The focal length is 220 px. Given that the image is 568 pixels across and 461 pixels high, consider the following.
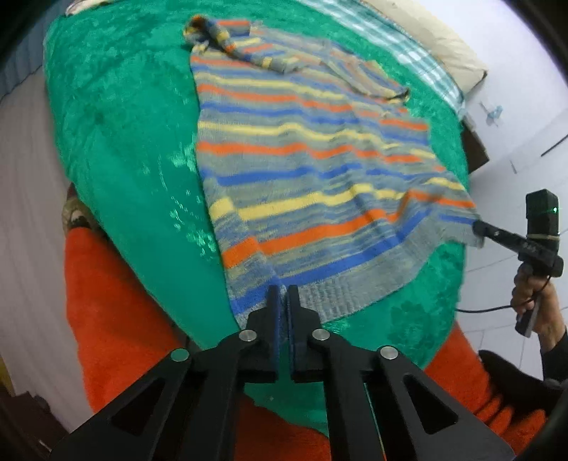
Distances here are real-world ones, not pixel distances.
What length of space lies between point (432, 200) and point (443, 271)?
0.09 meters

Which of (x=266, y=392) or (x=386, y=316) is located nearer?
(x=266, y=392)

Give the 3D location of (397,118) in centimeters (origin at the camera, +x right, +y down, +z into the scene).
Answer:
(19.2, -19.1, 28.8)

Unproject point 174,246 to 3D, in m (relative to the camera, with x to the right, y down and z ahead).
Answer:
(-0.066, 0.007, 0.124)

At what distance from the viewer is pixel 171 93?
16.1 centimetres

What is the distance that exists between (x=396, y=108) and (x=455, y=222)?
242 millimetres

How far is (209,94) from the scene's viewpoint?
0.17 meters

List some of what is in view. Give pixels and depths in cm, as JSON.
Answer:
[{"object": "green bedspread", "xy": [120, 117], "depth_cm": 13.3}, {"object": "striped sweater", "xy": [305, 163], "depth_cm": 17.2}]

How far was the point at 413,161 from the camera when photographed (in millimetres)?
243

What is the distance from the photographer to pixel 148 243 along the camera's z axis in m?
0.12

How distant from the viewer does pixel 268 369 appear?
64 millimetres

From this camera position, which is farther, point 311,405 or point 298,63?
point 298,63

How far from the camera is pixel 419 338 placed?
14.5 centimetres

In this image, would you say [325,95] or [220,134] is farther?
[325,95]

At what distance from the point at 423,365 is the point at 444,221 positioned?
0.551ft

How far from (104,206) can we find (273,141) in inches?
5.79

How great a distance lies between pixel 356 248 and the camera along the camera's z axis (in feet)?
0.51

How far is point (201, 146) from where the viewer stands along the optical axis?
0.495ft
